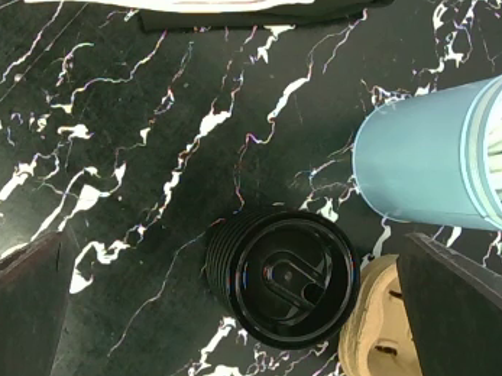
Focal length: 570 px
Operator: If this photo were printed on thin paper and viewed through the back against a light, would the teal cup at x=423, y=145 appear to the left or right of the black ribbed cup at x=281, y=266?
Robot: left
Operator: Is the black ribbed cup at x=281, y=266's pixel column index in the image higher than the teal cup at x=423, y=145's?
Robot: no
